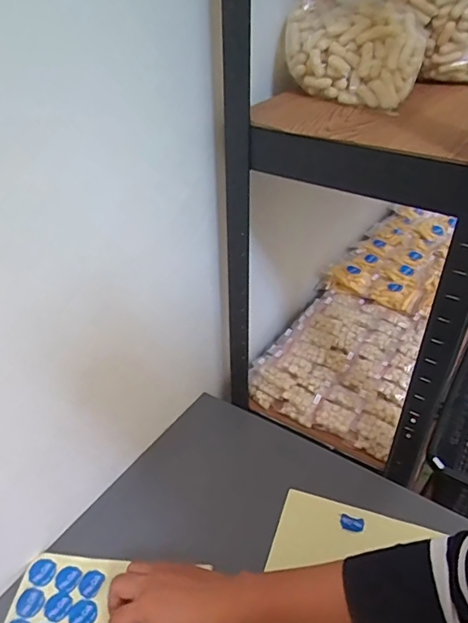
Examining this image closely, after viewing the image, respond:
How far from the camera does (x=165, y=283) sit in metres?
0.625

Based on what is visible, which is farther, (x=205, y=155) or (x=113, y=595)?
(x=205, y=155)

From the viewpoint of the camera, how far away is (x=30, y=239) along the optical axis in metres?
0.541

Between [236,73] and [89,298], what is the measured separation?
294 mm

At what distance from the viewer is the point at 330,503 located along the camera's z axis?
1.924 feet

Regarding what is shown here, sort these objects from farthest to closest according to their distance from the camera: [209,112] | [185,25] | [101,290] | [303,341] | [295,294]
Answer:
[295,294] > [303,341] > [101,290] > [209,112] > [185,25]

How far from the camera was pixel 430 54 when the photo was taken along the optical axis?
1.874 feet

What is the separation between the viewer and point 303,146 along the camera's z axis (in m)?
0.477

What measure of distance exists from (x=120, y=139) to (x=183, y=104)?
3.11 inches

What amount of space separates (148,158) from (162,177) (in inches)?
1.01

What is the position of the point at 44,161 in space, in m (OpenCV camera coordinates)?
(-0.203, -0.161, 0.526)

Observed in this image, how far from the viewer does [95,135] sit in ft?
1.711

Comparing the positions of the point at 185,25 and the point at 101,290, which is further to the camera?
the point at 101,290

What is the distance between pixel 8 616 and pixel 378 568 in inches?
14.95

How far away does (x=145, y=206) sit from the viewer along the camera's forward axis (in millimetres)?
573

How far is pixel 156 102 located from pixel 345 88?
20.9 centimetres

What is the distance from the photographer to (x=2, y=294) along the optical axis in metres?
0.528

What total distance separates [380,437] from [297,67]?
0.492m

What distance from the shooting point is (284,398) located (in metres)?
0.732

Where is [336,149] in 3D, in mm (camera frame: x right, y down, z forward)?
(98, -156, 460)

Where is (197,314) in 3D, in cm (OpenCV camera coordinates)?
(-5.0, 0.4, 66.7)

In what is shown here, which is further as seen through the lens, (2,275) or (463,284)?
(2,275)

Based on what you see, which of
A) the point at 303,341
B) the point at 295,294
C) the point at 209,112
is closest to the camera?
the point at 209,112
